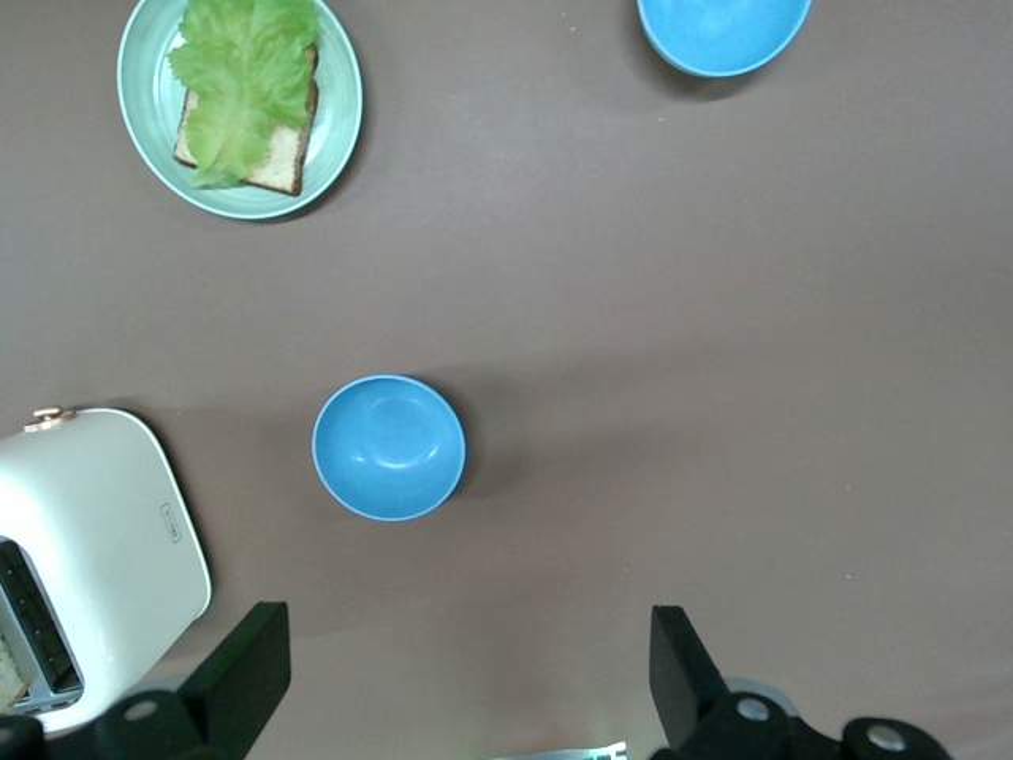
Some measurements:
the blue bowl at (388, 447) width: 136mm.
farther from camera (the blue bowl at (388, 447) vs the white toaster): The blue bowl.
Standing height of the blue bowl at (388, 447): 44mm.
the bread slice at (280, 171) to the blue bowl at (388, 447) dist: 264mm.
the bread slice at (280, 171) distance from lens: 527mm.
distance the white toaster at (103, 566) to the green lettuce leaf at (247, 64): 420mm.
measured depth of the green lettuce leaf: 498mm.
